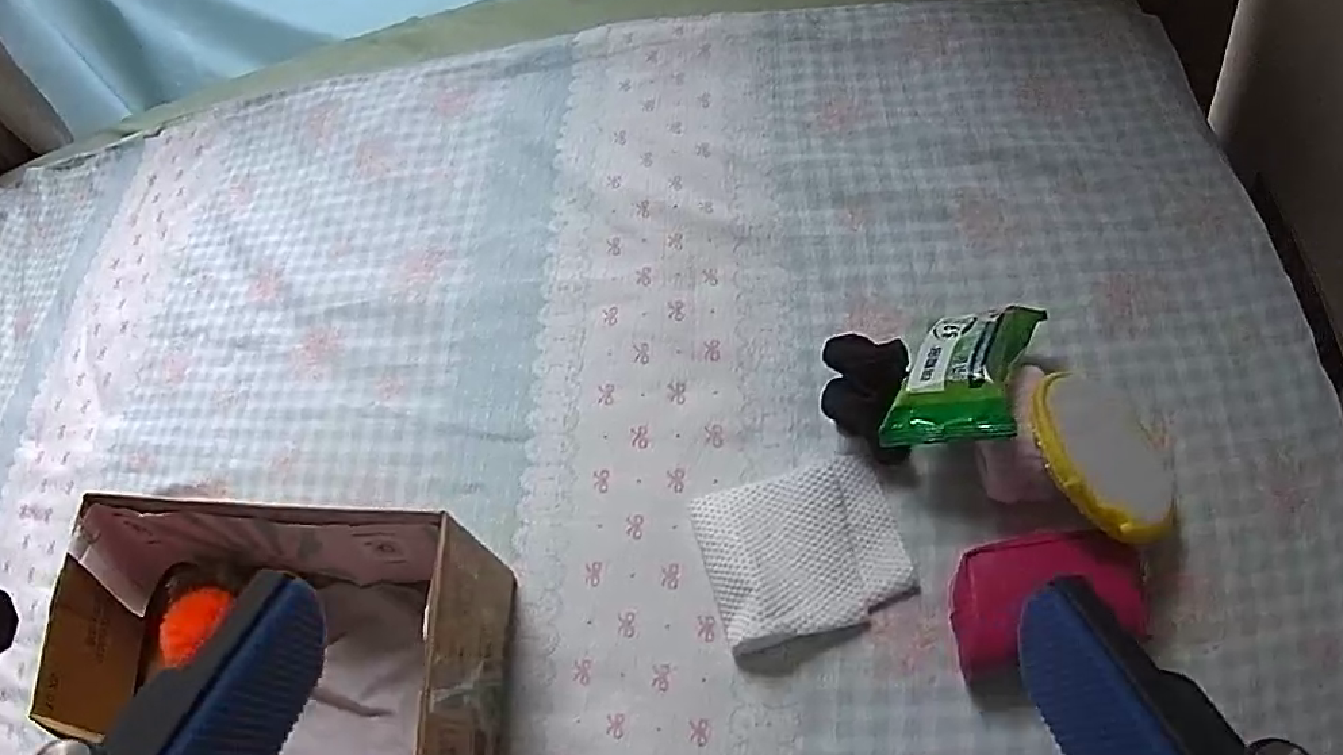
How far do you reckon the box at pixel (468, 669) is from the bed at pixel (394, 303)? Roughly 0.33 meters.
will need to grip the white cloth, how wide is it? Roughly 0.11 meters.
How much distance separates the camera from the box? Roughly 0.42 meters.
